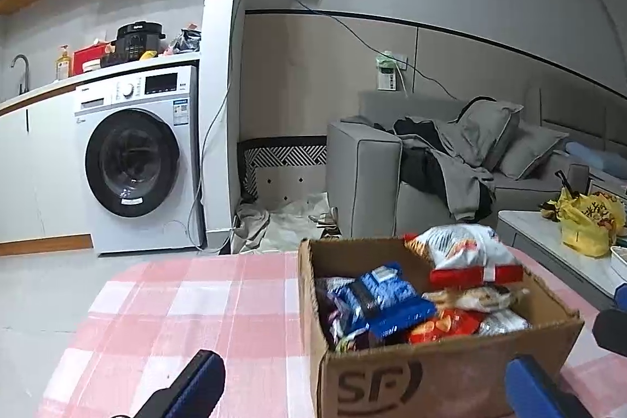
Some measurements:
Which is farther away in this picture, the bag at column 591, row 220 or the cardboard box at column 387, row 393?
the bag

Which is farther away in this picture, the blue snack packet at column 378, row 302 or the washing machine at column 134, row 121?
the washing machine

